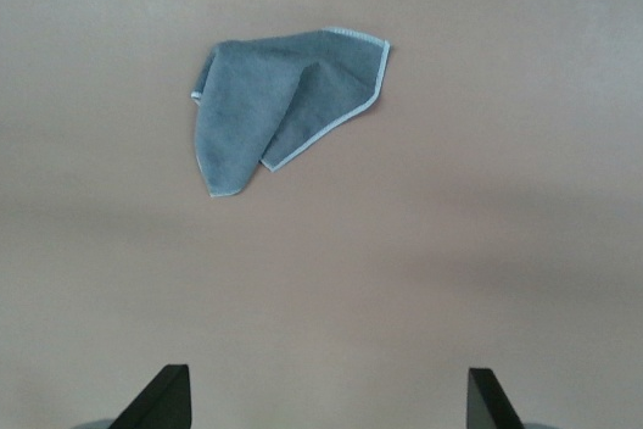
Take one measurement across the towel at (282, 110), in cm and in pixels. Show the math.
Actual span ≈ 20.4 cm
Edge pixels: (197, 122), (375, 99)
Span in the image = sqrt((375 - 197)^2 + (122 - 99)^2) = 179 px
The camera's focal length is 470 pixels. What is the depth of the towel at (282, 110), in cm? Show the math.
Distance from the camera = focal length * actual span / span in the image = 470 * 20.4 / 179 = 53.6 cm
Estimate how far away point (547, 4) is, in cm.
50.4
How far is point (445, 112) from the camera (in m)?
0.538
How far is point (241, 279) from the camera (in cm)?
59.6
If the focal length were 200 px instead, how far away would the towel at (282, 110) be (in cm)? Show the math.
Distance from the camera = focal length * actual span / span in the image = 200 * 20.4 / 179 = 22.8 cm
